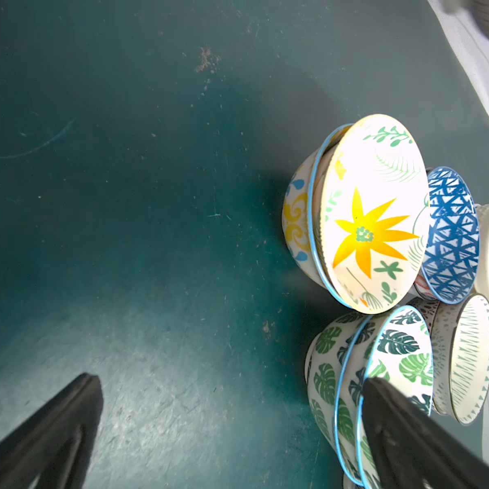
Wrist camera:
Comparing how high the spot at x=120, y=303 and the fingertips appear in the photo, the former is higher.
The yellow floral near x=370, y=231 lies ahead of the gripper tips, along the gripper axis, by 14 centimetres.
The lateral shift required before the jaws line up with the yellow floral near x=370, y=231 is 11 centimetres to the right.
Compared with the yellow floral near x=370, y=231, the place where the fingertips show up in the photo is lower.
